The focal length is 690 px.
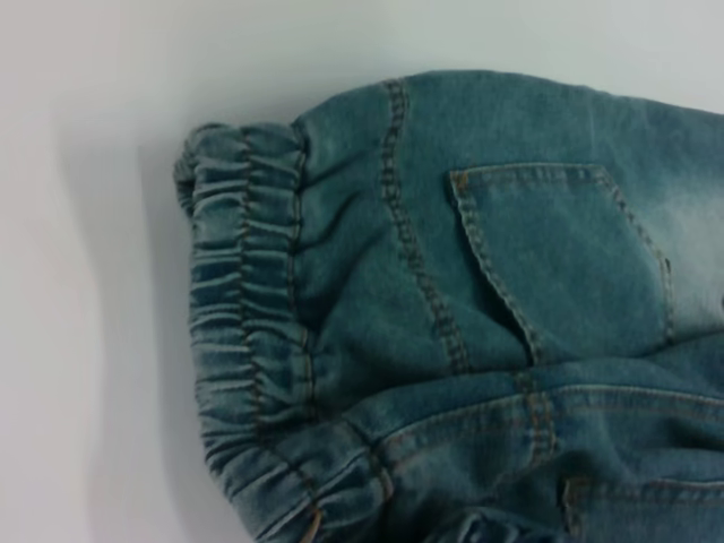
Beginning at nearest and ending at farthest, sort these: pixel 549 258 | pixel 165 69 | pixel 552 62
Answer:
1. pixel 165 69
2. pixel 549 258
3. pixel 552 62

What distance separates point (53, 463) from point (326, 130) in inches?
5.64

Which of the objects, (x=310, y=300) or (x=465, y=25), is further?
(x=465, y=25)

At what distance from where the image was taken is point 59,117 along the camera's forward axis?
0.759 ft

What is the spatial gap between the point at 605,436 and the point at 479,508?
0.226 ft

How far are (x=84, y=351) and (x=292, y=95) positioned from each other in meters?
0.135

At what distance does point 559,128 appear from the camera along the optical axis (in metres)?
0.346

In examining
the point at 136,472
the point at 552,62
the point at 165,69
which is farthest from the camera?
the point at 552,62

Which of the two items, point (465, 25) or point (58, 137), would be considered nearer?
point (58, 137)

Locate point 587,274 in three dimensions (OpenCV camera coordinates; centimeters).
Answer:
(11.0, 0.0, 32.6)

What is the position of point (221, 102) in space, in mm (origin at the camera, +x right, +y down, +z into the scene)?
(-51, -66, 265)

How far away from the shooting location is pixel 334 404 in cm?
22.4

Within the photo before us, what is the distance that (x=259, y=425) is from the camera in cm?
21.2

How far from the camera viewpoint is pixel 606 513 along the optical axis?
27.7cm

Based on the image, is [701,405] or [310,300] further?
[701,405]

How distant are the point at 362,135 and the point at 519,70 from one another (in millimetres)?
143

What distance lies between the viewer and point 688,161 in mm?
408

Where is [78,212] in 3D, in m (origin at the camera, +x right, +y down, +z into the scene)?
(-0.088, -0.020, 0.223)

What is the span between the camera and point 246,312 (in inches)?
8.65

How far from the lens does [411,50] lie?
1.089ft

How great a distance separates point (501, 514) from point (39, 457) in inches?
5.93

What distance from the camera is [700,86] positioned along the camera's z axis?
0.466 metres

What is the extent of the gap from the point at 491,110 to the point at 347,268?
0.122m
